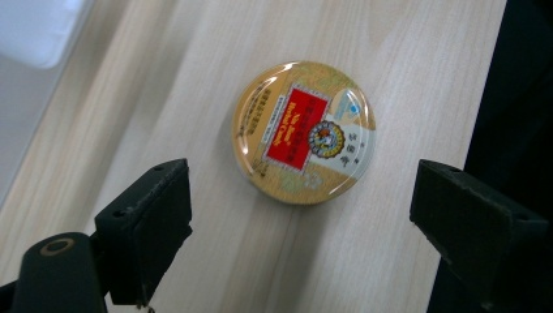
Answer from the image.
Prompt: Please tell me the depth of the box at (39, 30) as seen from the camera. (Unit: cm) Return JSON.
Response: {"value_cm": 10.4}

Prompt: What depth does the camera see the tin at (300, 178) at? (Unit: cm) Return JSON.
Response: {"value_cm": 13.4}

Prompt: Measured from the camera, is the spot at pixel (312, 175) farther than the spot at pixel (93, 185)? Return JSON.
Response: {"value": false}

